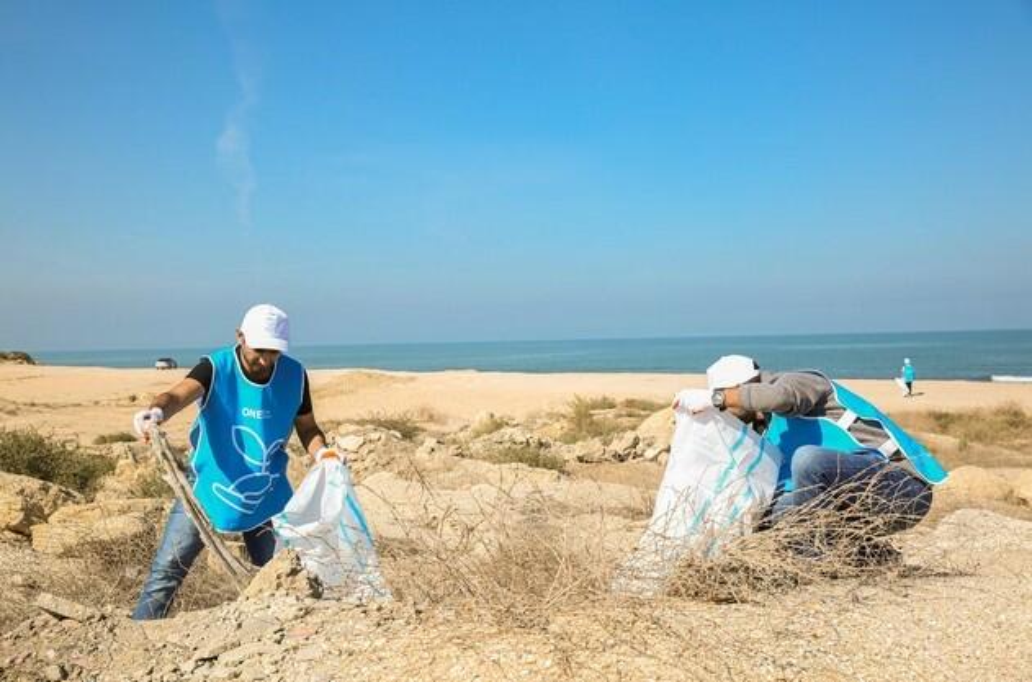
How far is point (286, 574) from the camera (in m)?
3.38
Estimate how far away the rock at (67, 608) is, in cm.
325.6
